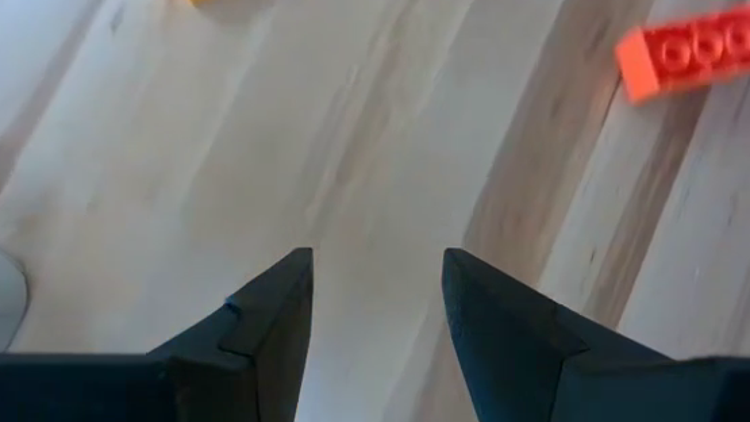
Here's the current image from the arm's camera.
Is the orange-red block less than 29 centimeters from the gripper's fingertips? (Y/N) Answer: Y.
